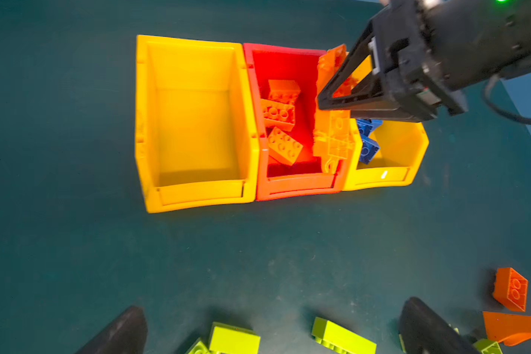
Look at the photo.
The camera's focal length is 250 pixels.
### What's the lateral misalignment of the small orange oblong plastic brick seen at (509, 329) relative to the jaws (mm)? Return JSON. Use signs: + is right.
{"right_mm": 319}

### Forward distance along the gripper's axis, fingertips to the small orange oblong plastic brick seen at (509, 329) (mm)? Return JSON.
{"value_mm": 140}

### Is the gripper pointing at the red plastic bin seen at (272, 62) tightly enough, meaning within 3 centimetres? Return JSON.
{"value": false}

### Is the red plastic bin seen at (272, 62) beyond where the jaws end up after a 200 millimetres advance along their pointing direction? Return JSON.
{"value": true}

